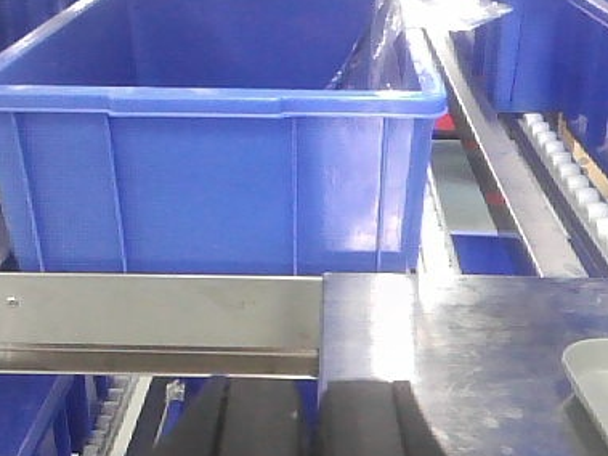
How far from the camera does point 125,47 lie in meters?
0.922

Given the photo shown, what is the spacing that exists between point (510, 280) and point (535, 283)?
0.016 metres

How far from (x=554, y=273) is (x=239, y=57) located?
0.503 metres

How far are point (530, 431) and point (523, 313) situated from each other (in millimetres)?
126

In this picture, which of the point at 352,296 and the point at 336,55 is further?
the point at 336,55

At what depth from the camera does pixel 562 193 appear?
0.835 meters

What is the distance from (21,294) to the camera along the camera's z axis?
0.607 m

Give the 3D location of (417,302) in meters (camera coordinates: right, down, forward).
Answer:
(0.074, 0.049, 0.521)

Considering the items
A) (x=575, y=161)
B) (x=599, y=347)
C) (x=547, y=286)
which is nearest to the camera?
(x=599, y=347)

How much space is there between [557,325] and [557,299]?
0.132 ft

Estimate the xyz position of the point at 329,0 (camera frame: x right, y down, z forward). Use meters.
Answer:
(0.029, -0.264, 0.935)

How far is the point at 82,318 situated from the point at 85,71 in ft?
0.957

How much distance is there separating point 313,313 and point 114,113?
208mm

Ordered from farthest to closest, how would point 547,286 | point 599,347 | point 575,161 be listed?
1. point 575,161
2. point 547,286
3. point 599,347

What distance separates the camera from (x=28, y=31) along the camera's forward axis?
970mm

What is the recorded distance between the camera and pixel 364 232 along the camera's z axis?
1.952ft

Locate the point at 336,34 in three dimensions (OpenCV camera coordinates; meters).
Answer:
(0.037, -0.228, 0.946)

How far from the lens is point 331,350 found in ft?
1.521

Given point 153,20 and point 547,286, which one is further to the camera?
point 153,20

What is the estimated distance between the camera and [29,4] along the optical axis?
959 millimetres

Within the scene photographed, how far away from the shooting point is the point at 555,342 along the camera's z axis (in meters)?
0.471

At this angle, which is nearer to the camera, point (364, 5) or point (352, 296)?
point (352, 296)

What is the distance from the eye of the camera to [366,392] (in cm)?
11.2
